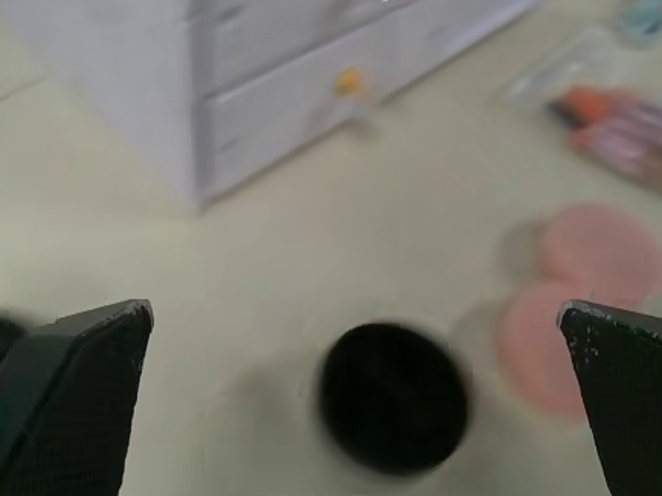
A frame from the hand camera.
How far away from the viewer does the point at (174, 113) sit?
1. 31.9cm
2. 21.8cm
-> 2
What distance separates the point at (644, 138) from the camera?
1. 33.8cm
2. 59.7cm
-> 1
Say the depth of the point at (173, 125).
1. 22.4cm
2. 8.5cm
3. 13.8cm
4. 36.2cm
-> 1
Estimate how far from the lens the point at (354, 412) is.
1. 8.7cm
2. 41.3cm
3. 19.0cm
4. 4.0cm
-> 3
